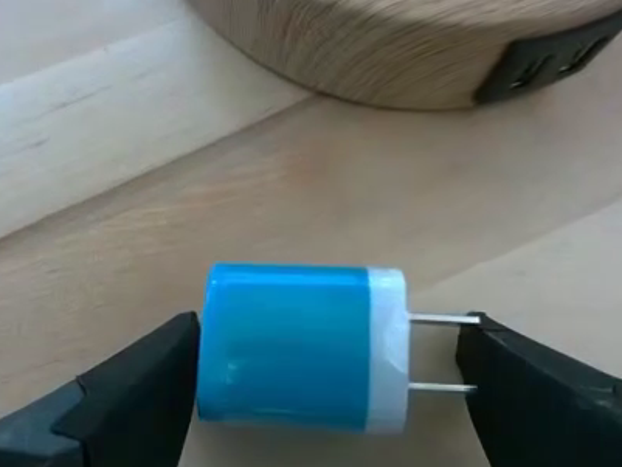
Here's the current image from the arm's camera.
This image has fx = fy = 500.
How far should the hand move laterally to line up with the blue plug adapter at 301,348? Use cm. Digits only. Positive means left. +0.7
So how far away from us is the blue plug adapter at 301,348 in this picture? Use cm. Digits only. 8.0
